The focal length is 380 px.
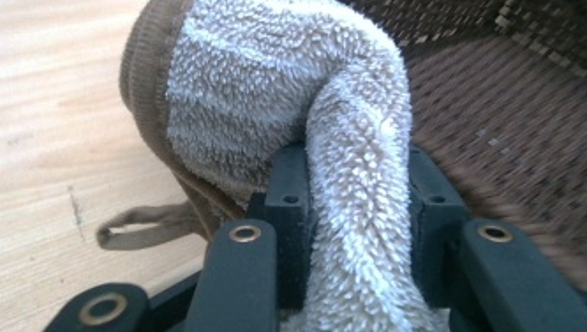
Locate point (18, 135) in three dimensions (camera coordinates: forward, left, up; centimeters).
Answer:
(25.6, 18.0, 2.0)

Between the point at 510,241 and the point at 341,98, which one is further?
the point at 341,98

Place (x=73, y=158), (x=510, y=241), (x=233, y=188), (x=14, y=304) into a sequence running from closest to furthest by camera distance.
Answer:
1. (x=510, y=241)
2. (x=233, y=188)
3. (x=14, y=304)
4. (x=73, y=158)

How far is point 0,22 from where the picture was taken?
1.109 ft

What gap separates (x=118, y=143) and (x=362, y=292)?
236mm

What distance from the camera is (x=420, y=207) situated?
0.256 feet

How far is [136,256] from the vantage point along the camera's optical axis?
0.689 ft

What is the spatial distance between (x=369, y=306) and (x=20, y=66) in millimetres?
342

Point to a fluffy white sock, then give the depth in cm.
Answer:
(288,99), 9.3 cm

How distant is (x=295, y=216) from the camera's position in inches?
2.92

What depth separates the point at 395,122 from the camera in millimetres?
87

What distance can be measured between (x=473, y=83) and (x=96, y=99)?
0.328 m

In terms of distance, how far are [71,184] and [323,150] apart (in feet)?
0.674

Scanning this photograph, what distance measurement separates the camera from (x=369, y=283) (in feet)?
0.227

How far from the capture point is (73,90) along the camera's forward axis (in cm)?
29.0

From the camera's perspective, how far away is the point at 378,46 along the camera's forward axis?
0.091 meters

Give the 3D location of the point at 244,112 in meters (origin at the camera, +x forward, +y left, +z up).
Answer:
(0.095, 0.012, 0.013)

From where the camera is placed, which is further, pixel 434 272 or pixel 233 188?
pixel 233 188
